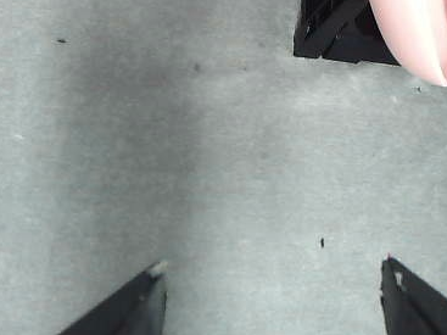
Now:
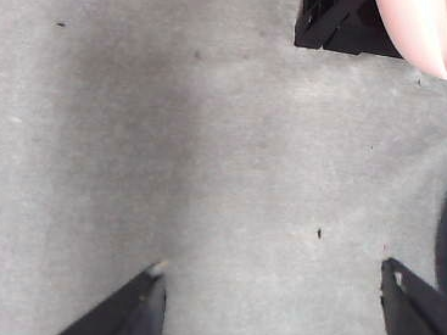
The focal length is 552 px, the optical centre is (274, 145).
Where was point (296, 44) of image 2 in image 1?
[295, 54]
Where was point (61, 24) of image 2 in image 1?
[61, 41]
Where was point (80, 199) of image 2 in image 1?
[84, 213]
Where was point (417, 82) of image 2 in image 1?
[416, 89]
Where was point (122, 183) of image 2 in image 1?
[125, 197]
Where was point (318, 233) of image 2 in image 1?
[321, 242]
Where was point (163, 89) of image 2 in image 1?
[164, 102]
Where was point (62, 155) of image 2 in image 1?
[65, 170]
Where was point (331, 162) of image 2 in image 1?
[333, 171]
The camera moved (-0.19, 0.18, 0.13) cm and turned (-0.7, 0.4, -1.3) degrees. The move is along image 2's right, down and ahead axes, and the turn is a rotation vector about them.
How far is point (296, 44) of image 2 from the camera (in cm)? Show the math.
In image 1: (295, 54)
Lens distortion: small
Corrected for the turn = (295, 54) rotated by (0.7, -0.4, 1.3) degrees = (293, 48)
Parallax in y = 48 − 44 = 4 px, too small to triangulate
Depth ≈ 33.8 cm
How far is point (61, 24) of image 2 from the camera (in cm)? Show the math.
In image 1: (61, 41)
Lens distortion: small
Corrected for the turn = (61, 41) rotated by (0.7, -0.4, 1.3) degrees = (59, 29)
Parallax in y = 29 − 24 = 5 px, too small to triangulate
Depth ≈ 30.0 cm
